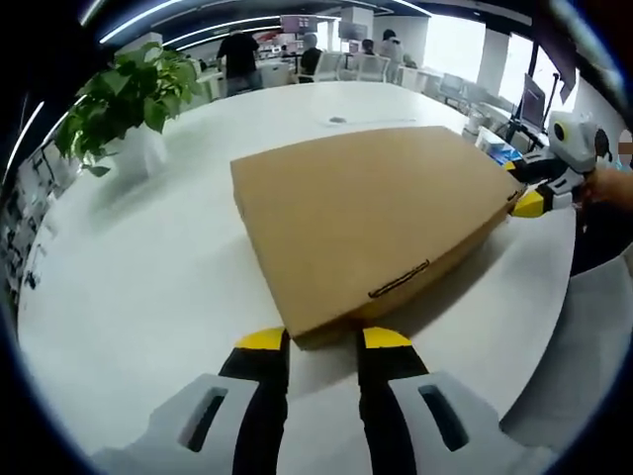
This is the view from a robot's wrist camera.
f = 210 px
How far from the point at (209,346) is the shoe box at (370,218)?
171 millimeters
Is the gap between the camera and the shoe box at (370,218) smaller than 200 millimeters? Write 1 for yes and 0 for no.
1
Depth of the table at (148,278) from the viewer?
182 millimeters
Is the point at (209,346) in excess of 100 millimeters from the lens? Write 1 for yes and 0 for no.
1
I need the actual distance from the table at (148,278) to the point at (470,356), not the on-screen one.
360 millimeters
